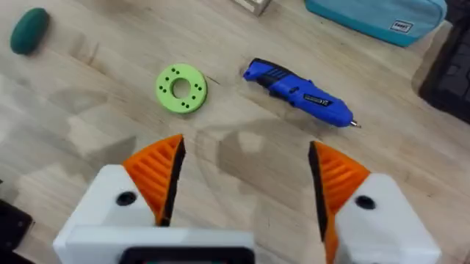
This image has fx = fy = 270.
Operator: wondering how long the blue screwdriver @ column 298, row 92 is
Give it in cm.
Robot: 20.0 cm
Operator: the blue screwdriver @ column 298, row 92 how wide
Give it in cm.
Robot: 5.2 cm
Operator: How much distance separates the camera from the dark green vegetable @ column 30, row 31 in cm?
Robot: 46.5 cm
